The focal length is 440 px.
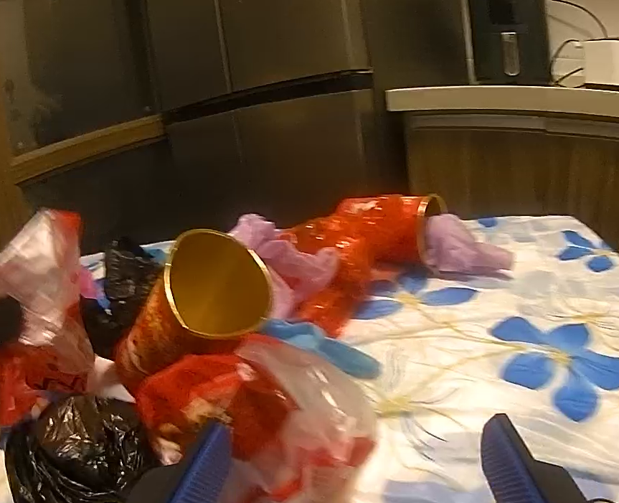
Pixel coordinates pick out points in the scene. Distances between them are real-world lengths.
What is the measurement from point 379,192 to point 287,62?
35.7cm

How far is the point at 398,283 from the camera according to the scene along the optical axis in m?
0.344

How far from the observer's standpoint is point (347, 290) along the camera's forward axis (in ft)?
0.979

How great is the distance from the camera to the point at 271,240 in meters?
0.305

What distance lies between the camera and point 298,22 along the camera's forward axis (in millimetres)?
864

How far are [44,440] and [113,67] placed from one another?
1380mm

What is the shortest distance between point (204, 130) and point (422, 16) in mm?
657

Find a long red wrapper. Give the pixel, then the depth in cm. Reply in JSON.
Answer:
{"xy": [364, 247], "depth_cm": 30.9}

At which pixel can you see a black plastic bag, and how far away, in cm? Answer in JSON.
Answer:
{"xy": [77, 463], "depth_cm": 13.5}

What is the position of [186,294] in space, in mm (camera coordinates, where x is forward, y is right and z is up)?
(202, -58, -19)

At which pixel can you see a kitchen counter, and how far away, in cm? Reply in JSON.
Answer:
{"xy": [608, 100], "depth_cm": 64.5}

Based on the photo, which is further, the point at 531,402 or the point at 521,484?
the point at 531,402

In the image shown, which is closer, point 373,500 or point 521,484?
point 521,484

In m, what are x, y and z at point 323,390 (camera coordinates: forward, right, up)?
(0.163, 0.005, -0.053)

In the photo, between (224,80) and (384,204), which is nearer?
(384,204)

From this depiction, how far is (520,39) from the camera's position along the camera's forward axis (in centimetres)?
95.5

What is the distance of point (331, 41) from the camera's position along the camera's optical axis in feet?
2.751

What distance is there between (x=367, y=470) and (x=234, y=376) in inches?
2.98

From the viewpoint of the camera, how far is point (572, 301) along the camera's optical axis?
30.0cm

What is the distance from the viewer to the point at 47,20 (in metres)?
1.010

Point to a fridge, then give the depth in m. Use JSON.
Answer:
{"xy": [257, 25], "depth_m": 0.930}
